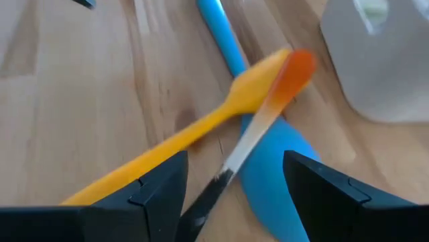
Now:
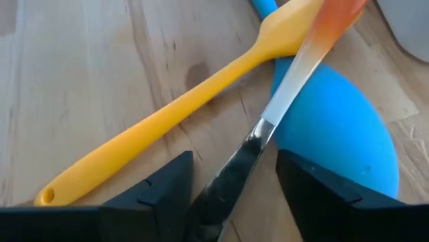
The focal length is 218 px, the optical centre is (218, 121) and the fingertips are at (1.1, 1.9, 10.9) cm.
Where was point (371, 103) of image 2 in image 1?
[318, 152]
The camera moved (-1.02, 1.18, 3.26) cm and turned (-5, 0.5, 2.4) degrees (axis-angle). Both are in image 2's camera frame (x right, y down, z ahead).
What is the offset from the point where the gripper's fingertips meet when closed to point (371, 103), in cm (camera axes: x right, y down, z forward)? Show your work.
In image 1: (318, 152)
Lens distortion: small
With the camera's turn undone = (318, 152) rotated by (5, -0.5, -2.4) degrees = (316, 129)
Disparity in x = 316 − 371 = -55 px
Pixels from centre = 316 − 218 = 98 px
Depth = (focal length × move right − pixels from centre × move ahead) ÷ disparity = (218 × (-1.02) − 98 × 3.26) ÷ (-55) = (-222.36 − 319.48) ÷ (-55) = -541.84 ÷ (-55) = 9.9 cm
Right of the camera = (x − centre x) × depth ÷ focal length = (371 − 218) × 9.9 ÷ 218 = 6.9 cm
Down from the camera = (y − centre y) × depth ÷ focal length = (103 − 121) × 9.9 ÷ 218 = -0.8 cm
Offset = (right, down, depth) − fingertips = (6.9, -0.8, 9.9) − (1.1, 1.9, 10.9) = (5.8, -2.7, -1.0) cm
Between the fingers? no
